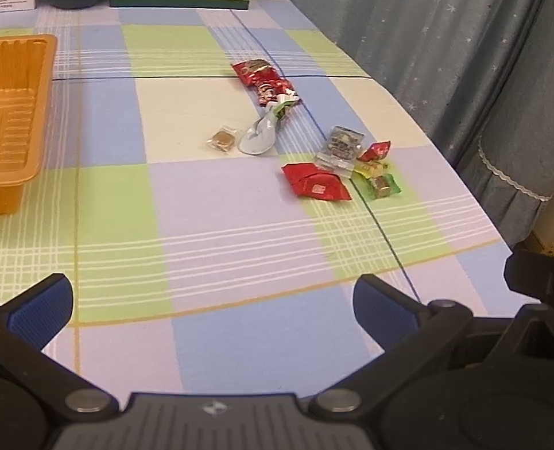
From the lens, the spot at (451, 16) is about 114.2 centimeters away.
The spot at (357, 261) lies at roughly 39.6 centimeters from the camera.
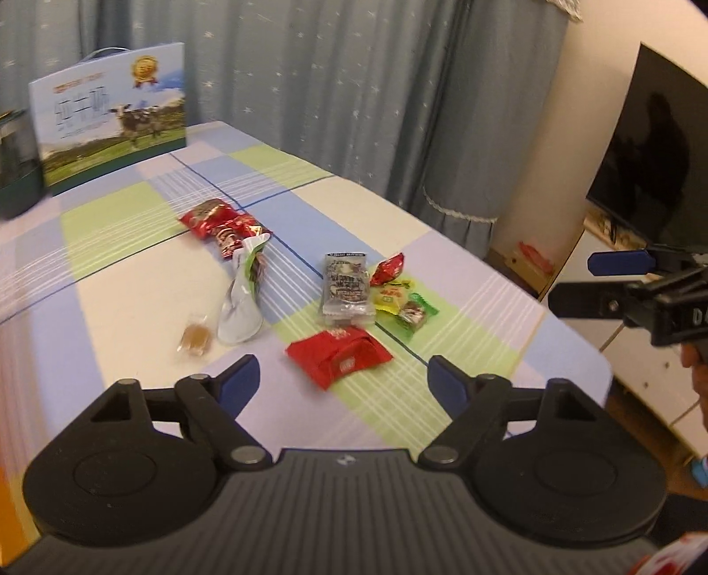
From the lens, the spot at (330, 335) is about 23.7 centimeters away.
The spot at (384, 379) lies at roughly 23.9 centimeters from the camera.
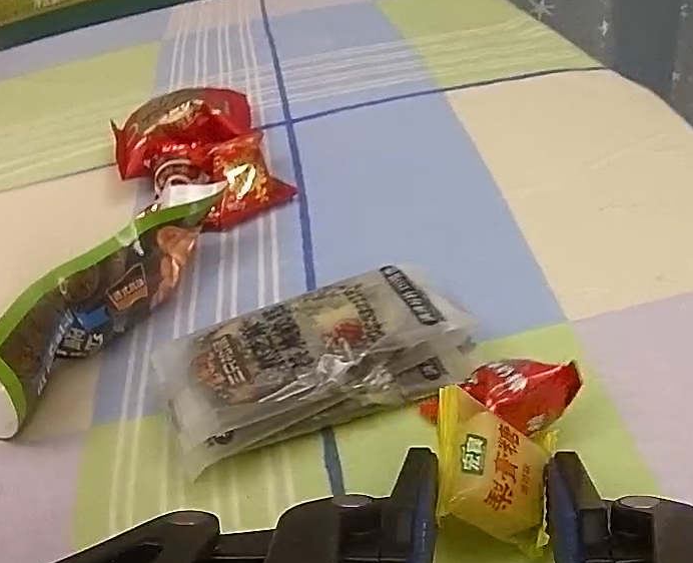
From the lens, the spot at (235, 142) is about 30.0 centimeters away.
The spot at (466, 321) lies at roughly 19.7 centimeters from the camera.
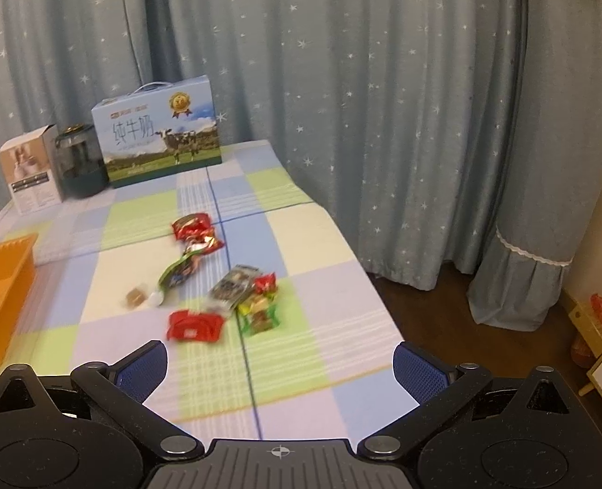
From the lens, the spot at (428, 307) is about 141.7 centimeters away.
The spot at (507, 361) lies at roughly 115.7 centimeters from the camera.
